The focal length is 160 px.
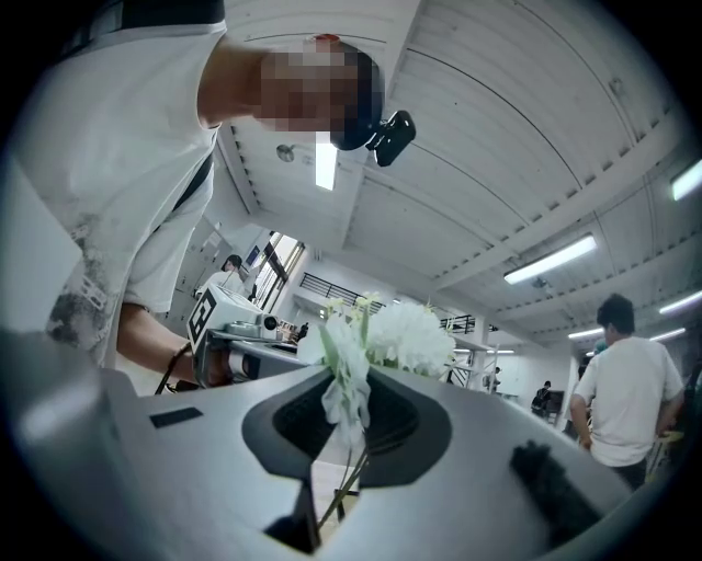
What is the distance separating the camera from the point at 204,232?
1650 millimetres

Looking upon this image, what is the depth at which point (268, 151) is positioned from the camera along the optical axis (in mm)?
1735

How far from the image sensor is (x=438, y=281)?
9.956ft

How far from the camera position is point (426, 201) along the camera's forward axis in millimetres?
1730

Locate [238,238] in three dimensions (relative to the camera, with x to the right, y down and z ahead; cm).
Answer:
(-237.6, -86.4, 293.7)

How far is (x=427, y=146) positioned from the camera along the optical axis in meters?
1.198

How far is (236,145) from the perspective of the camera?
5.464 ft

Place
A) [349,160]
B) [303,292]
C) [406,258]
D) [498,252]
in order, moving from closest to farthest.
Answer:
1. [349,160]
2. [498,252]
3. [406,258]
4. [303,292]

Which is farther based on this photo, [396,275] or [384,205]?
[396,275]

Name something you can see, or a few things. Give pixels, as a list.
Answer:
- blooms (408, 334)

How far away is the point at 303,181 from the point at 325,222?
840 millimetres

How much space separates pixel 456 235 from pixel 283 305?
260.72 inches

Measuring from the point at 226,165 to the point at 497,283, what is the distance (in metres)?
4.917

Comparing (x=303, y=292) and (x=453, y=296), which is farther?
(x=303, y=292)

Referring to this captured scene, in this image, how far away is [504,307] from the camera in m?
2.949

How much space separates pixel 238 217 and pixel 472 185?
3.693 m

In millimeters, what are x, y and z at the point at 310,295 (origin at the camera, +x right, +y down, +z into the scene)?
(-1698, 591, 6342)

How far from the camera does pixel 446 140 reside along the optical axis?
108.0 cm
